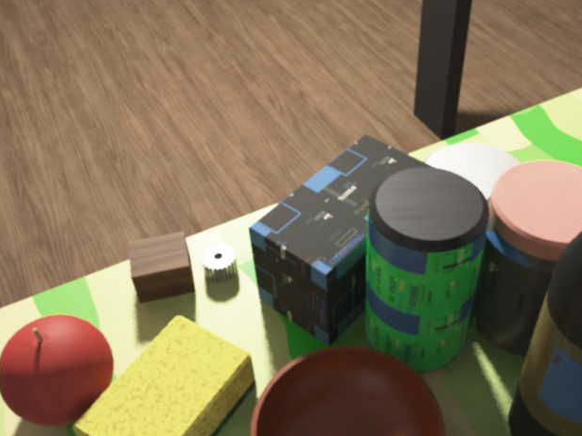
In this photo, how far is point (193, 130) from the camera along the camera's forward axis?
2.028 metres

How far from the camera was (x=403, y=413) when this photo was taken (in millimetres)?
399

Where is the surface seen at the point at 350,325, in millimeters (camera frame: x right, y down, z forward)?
(41, 73, 460)

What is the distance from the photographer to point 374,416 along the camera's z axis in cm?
40.7

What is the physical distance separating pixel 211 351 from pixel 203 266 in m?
0.091

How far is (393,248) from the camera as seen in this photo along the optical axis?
14.02 inches

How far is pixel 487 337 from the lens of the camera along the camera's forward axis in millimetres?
435

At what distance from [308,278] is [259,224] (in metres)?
0.048

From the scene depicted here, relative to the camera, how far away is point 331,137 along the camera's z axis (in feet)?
6.440

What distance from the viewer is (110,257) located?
1681 mm

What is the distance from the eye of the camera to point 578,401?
325 mm

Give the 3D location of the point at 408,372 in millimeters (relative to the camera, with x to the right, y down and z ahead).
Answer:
(69, 91, 395)

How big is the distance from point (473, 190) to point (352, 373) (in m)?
0.135

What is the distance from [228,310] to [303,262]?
0.095 meters

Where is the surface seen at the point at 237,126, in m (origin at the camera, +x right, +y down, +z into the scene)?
(-0.160, -0.273, 2.029)

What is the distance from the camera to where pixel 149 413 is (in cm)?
38.6
